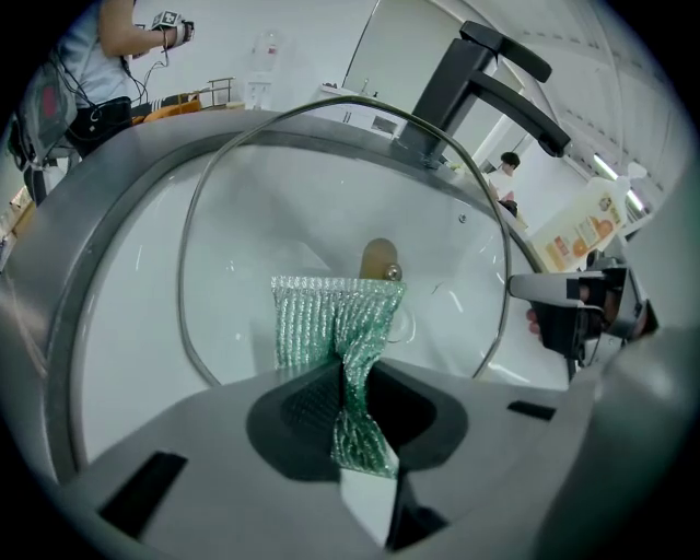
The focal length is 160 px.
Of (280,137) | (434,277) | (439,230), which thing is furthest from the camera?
(434,277)

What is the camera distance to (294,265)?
0.534 feet

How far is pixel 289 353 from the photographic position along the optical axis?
0.10m

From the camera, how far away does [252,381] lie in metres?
0.06

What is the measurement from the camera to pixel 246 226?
12.7cm

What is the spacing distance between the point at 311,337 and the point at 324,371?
2.5 cm

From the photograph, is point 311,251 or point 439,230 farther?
point 439,230

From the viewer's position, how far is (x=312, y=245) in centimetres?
16.1

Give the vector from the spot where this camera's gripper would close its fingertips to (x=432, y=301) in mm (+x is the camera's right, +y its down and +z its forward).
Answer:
(126, -15, 140)

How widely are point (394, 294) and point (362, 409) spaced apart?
0.264 feet

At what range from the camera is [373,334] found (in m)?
0.10

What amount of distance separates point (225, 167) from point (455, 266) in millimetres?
330

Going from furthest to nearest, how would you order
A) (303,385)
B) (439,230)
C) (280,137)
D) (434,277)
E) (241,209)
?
(434,277)
(439,230)
(241,209)
(280,137)
(303,385)

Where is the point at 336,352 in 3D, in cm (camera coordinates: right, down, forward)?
(-0.9, 5.0, 10.2)

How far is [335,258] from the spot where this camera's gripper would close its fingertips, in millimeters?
102

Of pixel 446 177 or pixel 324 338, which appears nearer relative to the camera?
pixel 324 338

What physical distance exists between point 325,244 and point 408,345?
173 millimetres

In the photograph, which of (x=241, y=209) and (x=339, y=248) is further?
(x=339, y=248)

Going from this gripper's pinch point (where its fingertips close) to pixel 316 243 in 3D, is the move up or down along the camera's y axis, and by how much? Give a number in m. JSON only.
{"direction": "up", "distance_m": 0.088}

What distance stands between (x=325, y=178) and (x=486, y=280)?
0.33m

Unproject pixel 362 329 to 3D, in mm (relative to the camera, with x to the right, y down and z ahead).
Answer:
(8, 33, 102)

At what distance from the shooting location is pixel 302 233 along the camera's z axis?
15.3 centimetres

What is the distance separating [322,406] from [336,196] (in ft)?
0.53

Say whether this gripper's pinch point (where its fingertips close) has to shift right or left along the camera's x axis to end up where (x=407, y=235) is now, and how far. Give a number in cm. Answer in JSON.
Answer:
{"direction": "right", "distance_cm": 6.2}

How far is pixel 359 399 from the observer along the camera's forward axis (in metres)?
0.09

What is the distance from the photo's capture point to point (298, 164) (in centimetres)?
11.3

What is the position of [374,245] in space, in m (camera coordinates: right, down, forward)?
(0.024, -0.031, 0.158)
